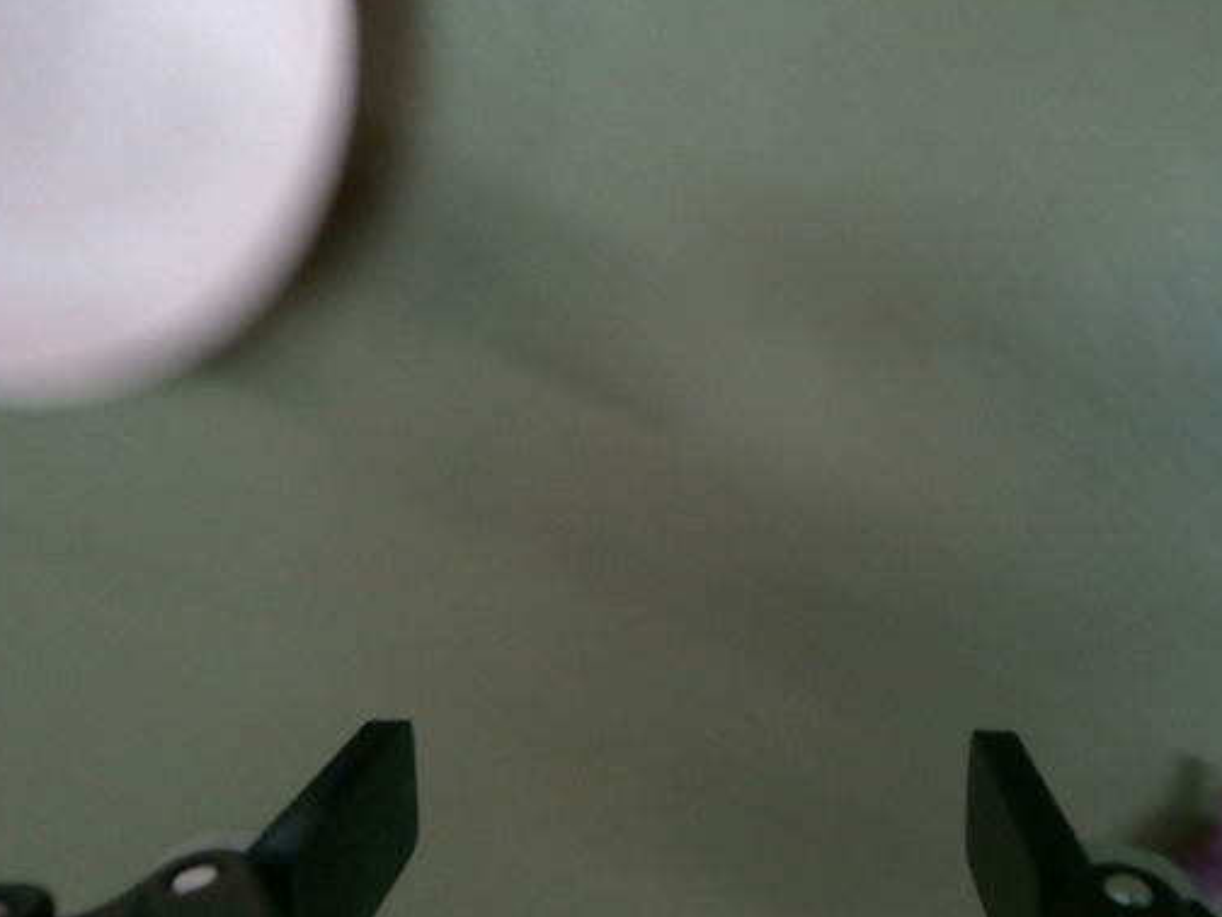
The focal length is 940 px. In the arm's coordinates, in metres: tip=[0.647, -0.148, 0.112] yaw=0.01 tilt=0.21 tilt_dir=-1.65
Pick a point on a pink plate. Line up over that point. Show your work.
Pink plate: pixel (166, 23)
Going straight down, the gripper lands at: (723, 524)
Gap right in the picture ≈ -0.133 m
Gap up in the picture ≈ 0.137 m
Picture right, in the arm's axes = (cos(yaw), sin(yaw)) = (cos(0.01), sin(0.01)) = (1.000, 0.010)
Picture up, in the arm's axes = (-sin(yaw), cos(yaw)) = (-0.010, 1.000)
Move = gap right × picture right + gap up × picture up = -0.133 × (1.000, 0.010) + 0.137 × (-0.010, 1.000) = (-0.134, 0.136) m
Target = tip + move = (0.647, -0.148) + (-0.134, 0.136) = (0.513, -0.012) m
Length of the move = √((-0.134)² + 0.136²) = 0.191 m
Lined up before the move (within 0.02 m)? 0.191 ≥ 0.02, so no
